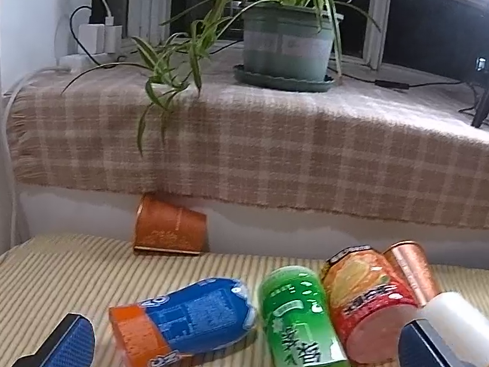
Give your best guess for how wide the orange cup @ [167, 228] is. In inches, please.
2.3in
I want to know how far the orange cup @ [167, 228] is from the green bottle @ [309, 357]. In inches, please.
9.2in
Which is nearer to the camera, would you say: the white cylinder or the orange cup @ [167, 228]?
The white cylinder
